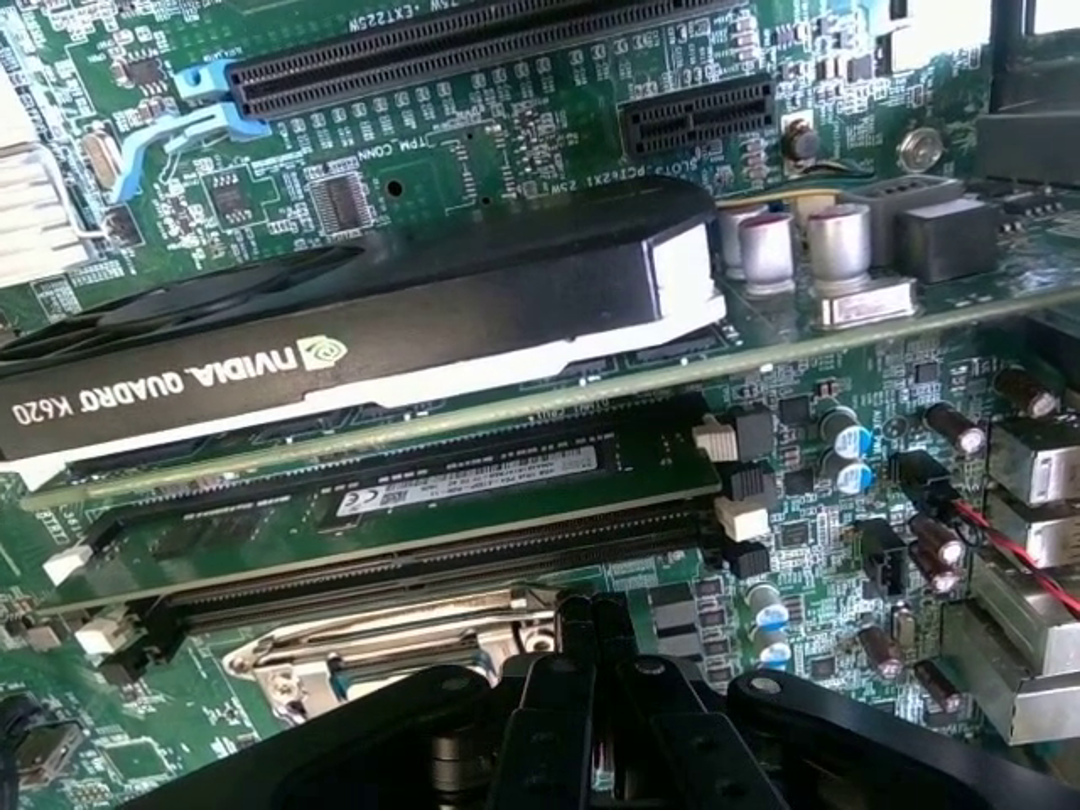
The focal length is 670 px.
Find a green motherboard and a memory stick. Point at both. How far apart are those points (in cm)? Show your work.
Green motherboard: at (507, 152), depth ~ 12.5 cm
Memory stick: at (456, 480), depth ~ 13.7 cm
Difference in the image plane ~ 6.4 cm
Depth difference = 13.7 - 12.5 = 1.2 cm
Total distance = sqrt(difference in the image plane**2 + depth difference**2) = sqrt(6.4**2 + 1.2**2) = 6.5 cm
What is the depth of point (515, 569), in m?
0.162
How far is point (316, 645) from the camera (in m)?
0.172
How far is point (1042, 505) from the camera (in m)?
0.146
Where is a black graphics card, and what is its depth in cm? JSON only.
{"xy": [370, 321], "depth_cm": 6.6}
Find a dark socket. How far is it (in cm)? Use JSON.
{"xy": [382, 635], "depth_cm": 17.0}
